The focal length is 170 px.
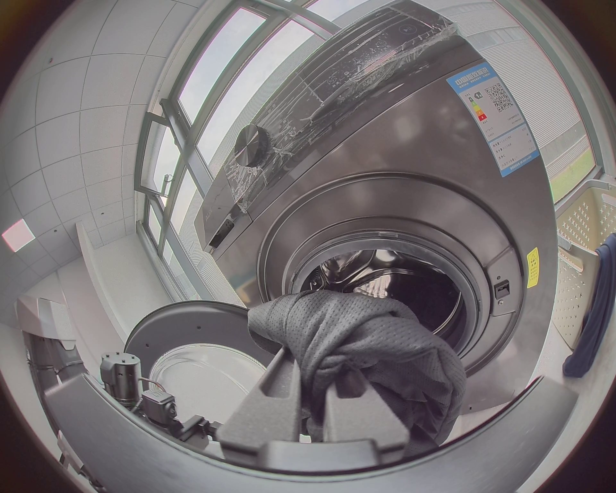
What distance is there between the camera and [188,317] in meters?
0.26

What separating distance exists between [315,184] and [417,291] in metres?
0.48

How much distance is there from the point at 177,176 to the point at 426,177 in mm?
2378

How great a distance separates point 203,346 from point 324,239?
0.31m

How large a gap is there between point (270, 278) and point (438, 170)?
0.992ft

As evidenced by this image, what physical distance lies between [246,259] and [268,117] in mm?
245

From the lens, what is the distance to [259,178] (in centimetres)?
21.6

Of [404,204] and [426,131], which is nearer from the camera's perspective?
[426,131]

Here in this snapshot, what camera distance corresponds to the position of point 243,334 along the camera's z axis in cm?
29.2

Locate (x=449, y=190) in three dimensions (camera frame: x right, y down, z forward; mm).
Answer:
(140, -55, 132)

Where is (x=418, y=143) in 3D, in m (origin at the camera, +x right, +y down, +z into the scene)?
(0.105, -0.098, 0.127)

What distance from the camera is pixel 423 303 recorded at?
15.92 inches

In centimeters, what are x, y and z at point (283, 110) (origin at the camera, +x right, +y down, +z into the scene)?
(-3.1, -16.4, 16.7)

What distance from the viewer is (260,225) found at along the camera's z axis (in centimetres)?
26.0

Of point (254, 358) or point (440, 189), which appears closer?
point (440, 189)

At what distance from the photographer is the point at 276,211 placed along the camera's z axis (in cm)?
23.4

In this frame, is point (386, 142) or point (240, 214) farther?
point (240, 214)

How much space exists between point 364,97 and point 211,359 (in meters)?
0.46

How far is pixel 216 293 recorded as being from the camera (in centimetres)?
211.4

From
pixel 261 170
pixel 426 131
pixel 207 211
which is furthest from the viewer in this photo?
pixel 207 211

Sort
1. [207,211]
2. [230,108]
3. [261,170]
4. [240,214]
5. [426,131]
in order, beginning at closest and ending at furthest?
[426,131]
[261,170]
[240,214]
[207,211]
[230,108]

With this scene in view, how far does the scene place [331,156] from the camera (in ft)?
0.56

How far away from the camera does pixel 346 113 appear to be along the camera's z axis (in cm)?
14.1
